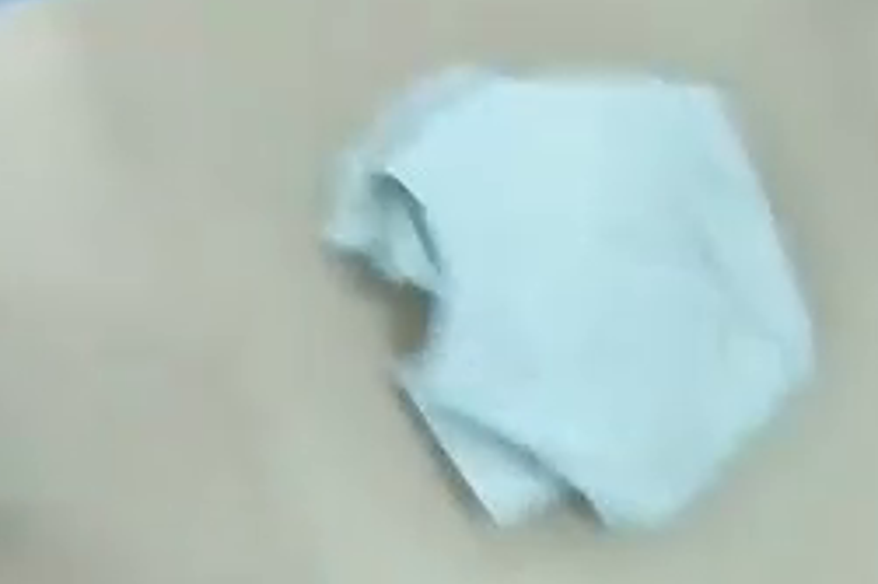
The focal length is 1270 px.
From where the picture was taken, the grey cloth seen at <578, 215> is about 19.4 inches away.
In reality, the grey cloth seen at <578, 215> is 6.8 inches wide.
